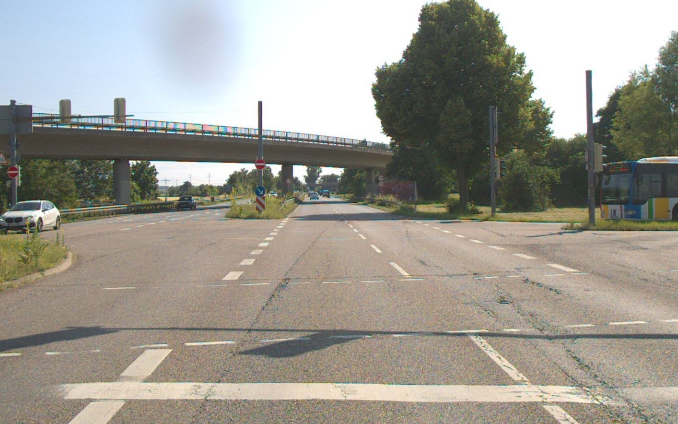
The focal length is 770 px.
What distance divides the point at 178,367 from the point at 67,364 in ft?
3.35

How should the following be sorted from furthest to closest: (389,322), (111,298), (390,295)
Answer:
(390,295), (111,298), (389,322)

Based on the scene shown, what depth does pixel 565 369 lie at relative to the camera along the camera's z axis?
22.6ft

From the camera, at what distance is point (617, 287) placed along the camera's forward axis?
12614 mm

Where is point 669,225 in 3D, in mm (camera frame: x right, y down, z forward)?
(13682, 528, 32141)

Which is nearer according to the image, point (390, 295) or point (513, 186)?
point (390, 295)

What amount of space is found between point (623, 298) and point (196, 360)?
22.8 ft

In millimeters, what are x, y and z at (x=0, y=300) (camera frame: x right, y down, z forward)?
(-4779, 1195, 10956)

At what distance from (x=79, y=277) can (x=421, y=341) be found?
8.14 metres

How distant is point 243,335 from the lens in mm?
8357

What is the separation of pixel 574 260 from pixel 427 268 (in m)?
3.71

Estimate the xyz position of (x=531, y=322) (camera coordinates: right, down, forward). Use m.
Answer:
(2.33, 1.27, 9.43)

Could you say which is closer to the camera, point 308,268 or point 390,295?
point 390,295

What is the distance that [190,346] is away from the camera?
25.5ft

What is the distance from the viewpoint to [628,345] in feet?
26.2

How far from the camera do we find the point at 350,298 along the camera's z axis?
11352 mm

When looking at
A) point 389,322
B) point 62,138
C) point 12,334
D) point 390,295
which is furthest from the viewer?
point 62,138

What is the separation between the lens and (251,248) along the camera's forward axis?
837 inches

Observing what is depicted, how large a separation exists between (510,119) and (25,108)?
3063 centimetres

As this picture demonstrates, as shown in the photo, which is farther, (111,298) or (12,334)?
(111,298)

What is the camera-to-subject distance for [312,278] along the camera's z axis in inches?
549

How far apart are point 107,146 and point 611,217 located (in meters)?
48.2

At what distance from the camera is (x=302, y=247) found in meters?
22.1
